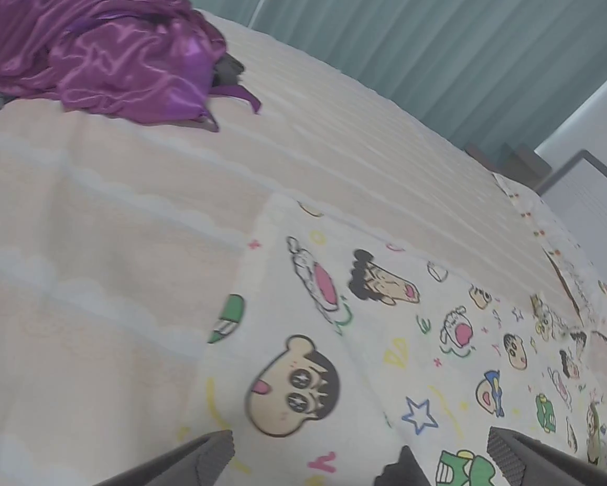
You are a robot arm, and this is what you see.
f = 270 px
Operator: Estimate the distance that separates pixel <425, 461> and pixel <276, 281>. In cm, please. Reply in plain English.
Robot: A string stretched from pixel <425, 461> to pixel <276, 281> would measure 13.6 cm.
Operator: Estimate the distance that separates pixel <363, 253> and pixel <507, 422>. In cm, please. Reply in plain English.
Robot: A string stretched from pixel <363, 253> to pixel <507, 422> would measure 18.7 cm.
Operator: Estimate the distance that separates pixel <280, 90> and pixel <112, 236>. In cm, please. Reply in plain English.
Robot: A string stretched from pixel <280, 90> to pixel <112, 236> would measure 39.9 cm.
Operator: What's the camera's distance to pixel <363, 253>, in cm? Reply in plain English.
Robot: The distance between the lens and pixel <363, 253> is 20.9 cm.
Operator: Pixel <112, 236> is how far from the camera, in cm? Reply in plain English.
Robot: Measured from the camera, pixel <112, 236> is 14.4 cm away.
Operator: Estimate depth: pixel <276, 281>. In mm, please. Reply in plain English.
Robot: Pixel <276, 281> lies at roughly 156 mm from the camera.
